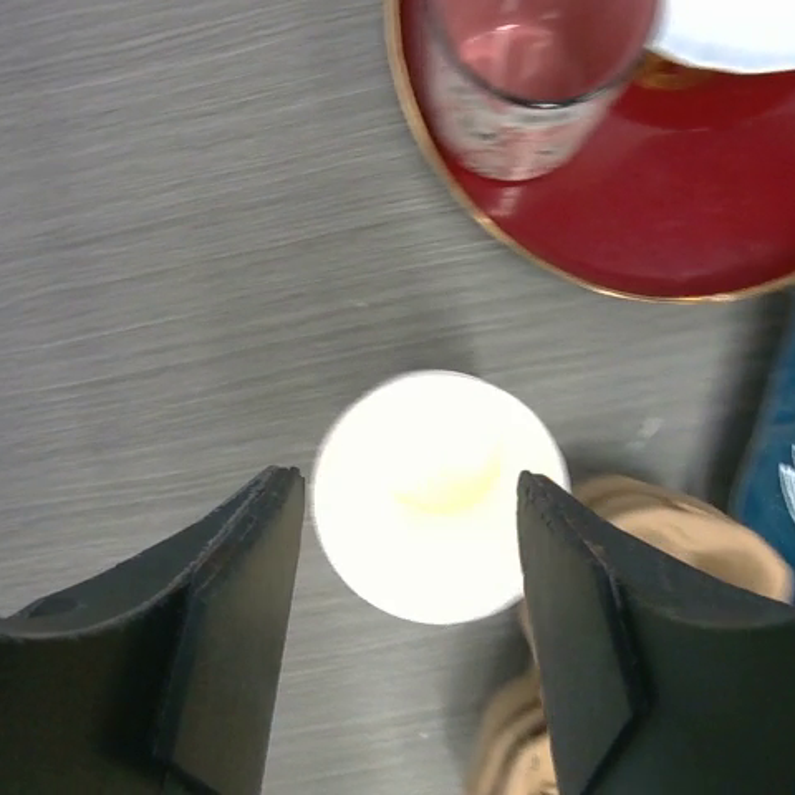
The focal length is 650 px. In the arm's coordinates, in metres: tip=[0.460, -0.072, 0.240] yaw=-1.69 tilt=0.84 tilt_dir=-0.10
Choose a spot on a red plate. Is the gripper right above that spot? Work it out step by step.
Red plate: pixel (721, 186)
Going straight down, the gripper lands at: (414, 444)
Gap right in the image ~ 0.165 m
Gap up in the image ~ 0.127 m
Image right, in the arm's axes = (cos(yaw), sin(yaw)) = (cos(-1.69), sin(-1.69)) = (-0.119, -0.993)
Image up, in the arm's axes = (-sin(yaw), cos(yaw)) = (0.993, -0.119)
Move = gap right * image right + gap up * image up = 0.165 * (-0.119, -0.993) + 0.127 * (0.993, -0.119) = (0.106, -0.179) m
Goal = tip + move = (0.460, -0.072) + (0.106, -0.179) = (0.566, -0.251) m
Length of the move = sqrt(0.106**2 + (-0.179)**2) = 0.208 m
Lined up (within 0.02 m)? 0.208 >= 0.02, so no
